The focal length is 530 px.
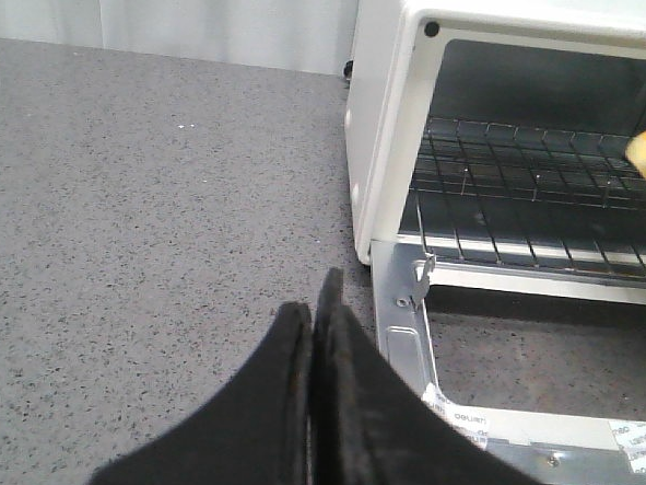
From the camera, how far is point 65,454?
0.28m

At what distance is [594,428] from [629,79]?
357 millimetres

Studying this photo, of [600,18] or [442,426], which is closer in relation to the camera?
[442,426]

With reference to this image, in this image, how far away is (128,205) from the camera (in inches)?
17.29

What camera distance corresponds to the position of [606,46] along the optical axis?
280mm

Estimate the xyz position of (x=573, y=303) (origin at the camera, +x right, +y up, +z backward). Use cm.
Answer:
(18.6, -4.5, -40.3)

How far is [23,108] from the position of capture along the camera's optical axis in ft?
1.77

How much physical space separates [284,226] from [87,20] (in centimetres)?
42.2

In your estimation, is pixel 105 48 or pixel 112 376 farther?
pixel 105 48

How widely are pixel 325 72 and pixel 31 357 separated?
0.50 meters

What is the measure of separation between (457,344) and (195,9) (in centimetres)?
51.2

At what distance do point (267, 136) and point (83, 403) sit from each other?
32.8 cm

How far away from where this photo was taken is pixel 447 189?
0.45m

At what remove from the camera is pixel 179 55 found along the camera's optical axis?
68.0 centimetres

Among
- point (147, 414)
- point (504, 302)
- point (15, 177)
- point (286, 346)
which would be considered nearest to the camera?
point (286, 346)

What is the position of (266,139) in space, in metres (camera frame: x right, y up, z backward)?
(-0.058, 0.105, -0.546)

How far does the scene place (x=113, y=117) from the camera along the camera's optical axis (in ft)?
1.79

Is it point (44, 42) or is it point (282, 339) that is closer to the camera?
point (282, 339)

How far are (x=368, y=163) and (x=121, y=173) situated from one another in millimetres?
240

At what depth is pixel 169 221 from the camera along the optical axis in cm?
42.9

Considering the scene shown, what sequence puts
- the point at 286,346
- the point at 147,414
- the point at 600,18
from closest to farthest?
1. the point at 286,346
2. the point at 600,18
3. the point at 147,414

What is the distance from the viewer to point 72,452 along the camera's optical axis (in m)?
0.28

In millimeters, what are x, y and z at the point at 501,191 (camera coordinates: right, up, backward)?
(153, 44, -461)
